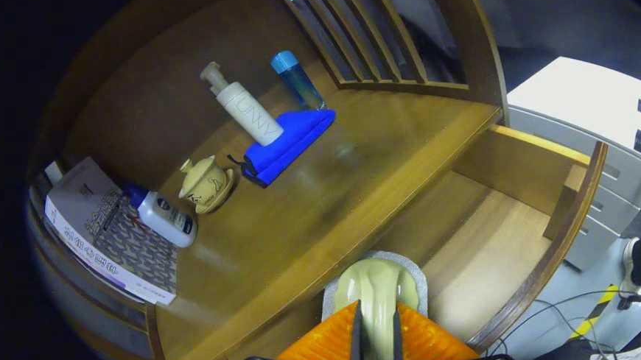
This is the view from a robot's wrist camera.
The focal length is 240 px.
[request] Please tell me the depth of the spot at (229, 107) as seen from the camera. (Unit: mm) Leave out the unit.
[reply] 319
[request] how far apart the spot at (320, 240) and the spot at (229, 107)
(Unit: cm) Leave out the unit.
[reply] 26.1
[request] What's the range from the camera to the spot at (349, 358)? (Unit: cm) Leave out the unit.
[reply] 7.2
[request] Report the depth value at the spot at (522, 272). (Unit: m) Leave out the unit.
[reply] 0.139
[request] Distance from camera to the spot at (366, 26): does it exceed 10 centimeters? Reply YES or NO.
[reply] YES
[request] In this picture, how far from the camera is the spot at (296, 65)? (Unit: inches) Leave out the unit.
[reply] 12.3
